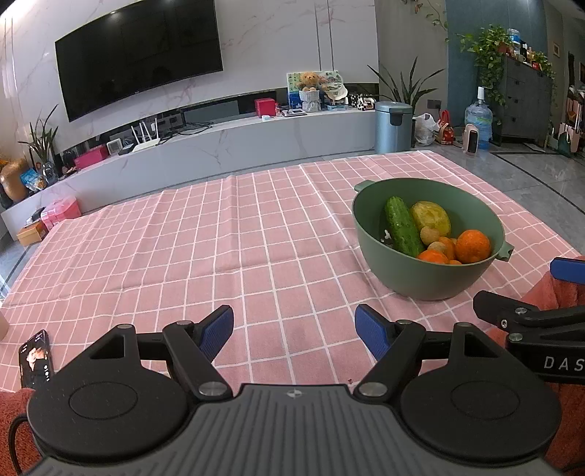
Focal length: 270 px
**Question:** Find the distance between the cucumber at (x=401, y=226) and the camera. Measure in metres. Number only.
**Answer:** 0.327

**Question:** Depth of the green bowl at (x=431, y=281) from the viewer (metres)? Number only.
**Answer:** 0.245

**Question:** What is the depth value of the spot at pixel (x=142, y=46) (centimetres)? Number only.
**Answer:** 122.9

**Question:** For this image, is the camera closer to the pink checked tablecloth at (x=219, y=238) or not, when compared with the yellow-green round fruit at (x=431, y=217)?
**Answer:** No.

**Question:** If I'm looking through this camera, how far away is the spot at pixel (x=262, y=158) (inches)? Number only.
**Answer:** 69.2

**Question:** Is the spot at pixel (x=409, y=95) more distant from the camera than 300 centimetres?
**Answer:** No.

